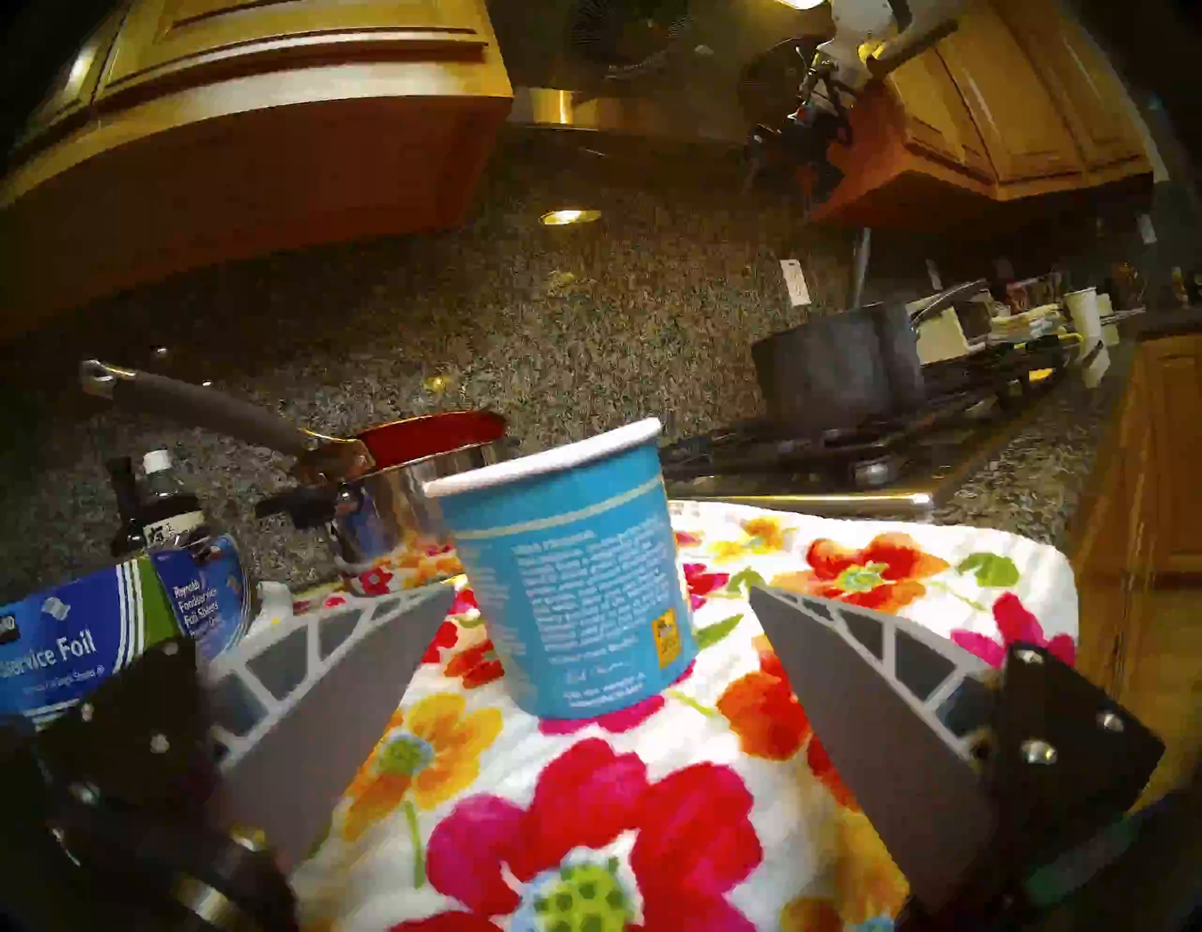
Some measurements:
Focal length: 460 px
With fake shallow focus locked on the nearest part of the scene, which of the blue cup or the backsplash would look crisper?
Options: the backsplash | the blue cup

the blue cup

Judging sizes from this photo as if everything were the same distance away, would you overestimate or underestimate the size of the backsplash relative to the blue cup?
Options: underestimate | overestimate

underestimate

